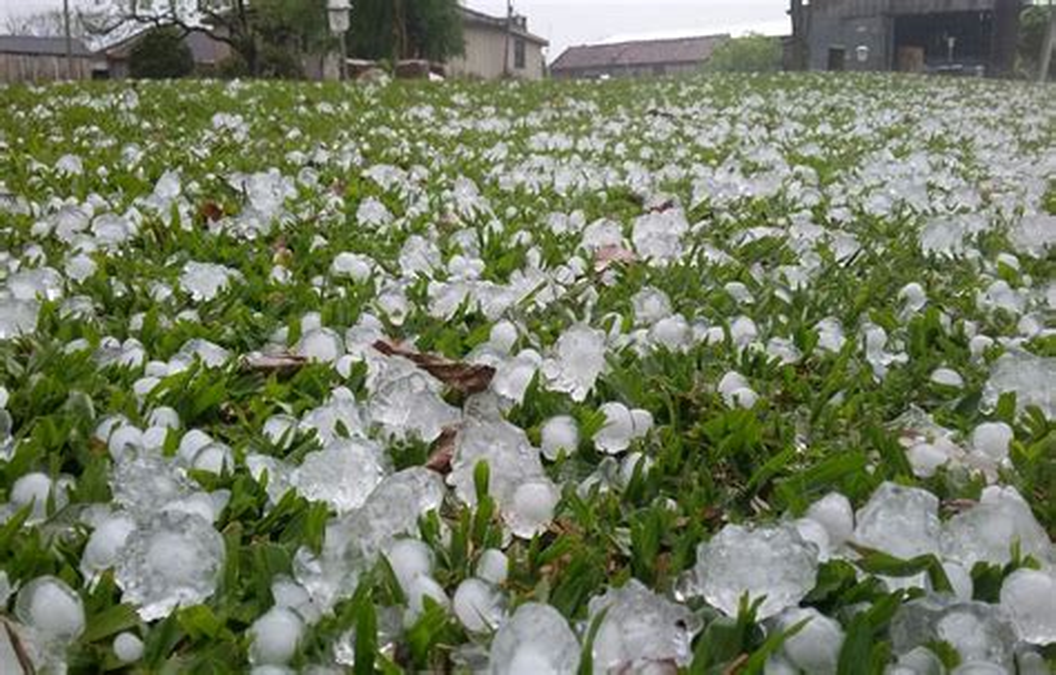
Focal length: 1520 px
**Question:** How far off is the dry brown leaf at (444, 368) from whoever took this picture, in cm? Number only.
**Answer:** 94.7

